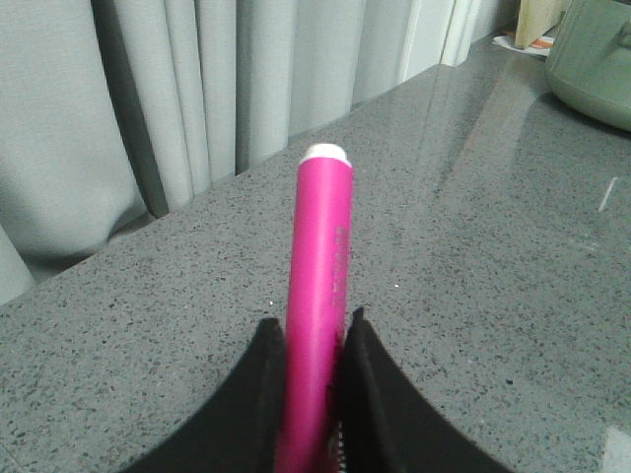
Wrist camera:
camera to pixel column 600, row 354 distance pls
28.9 cm

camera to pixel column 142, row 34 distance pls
30.4 cm

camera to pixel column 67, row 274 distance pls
30.0 cm

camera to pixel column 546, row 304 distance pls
31.9 cm

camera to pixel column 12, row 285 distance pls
28.7 cm

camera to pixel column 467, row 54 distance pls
71.8 cm

